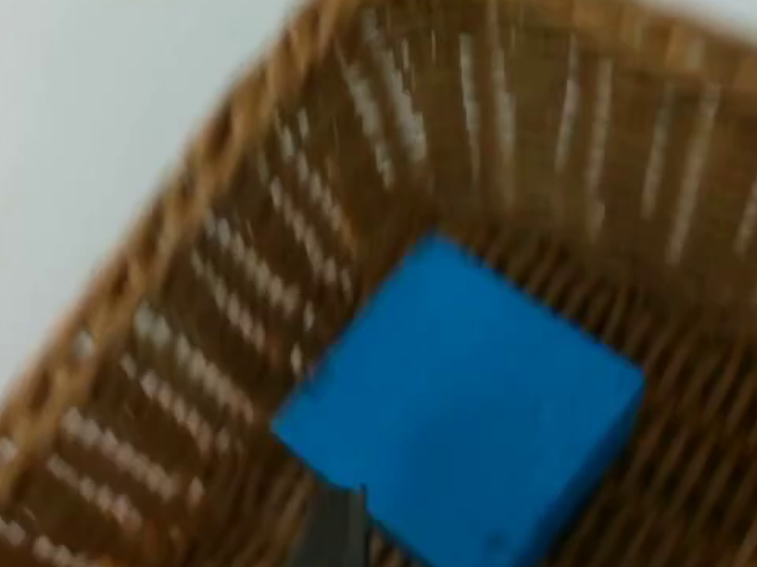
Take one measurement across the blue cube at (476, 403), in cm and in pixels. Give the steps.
Actual span ≈ 5.0 cm
Endpoints: (379, 522), (551, 312)
Apparent span = √((551 − 379)² + (522 − 312)²) = 271 px
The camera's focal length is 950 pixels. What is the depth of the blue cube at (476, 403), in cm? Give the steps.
Depth = focal length × actual span / apparent span = 950 × 5.0 / 271 = 17.5 cm
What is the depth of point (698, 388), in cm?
22.1
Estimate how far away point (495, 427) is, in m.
0.173
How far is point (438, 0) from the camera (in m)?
0.212
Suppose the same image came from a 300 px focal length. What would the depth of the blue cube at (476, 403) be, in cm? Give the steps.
Depth = focal length × actual span / apparent span = 300 × 5.0 / 271 = 5.5 cm
